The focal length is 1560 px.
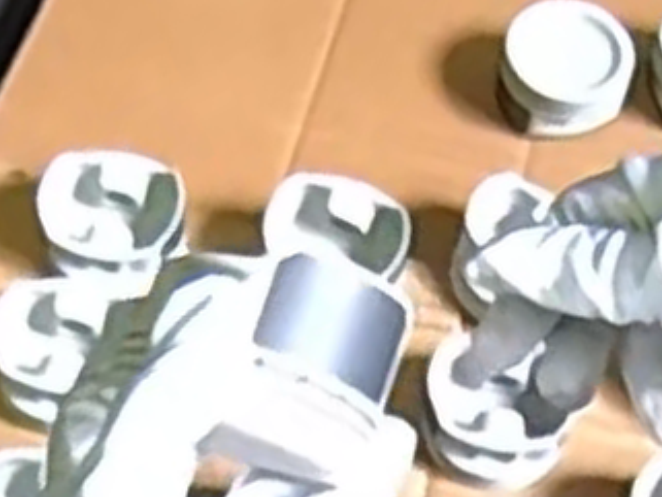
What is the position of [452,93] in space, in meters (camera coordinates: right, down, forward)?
(0.074, -0.094, 0.949)

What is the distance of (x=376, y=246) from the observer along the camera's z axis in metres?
0.846

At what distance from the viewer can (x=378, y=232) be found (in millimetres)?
845

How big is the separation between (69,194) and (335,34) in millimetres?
212

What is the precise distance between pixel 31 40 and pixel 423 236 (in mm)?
278

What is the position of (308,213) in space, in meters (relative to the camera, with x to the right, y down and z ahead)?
(-0.012, -0.019, 0.847)

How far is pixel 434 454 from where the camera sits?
0.820 m

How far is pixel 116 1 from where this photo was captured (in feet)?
3.183

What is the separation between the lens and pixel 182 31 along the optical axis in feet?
3.149

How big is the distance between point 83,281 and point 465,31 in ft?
0.966

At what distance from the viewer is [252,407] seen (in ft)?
1.343

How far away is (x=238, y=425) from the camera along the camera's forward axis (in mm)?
408

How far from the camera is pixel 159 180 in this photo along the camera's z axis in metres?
0.847

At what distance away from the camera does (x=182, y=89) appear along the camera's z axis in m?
0.936

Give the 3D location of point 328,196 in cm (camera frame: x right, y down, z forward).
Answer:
(-0.1, -2.8, 84.4)
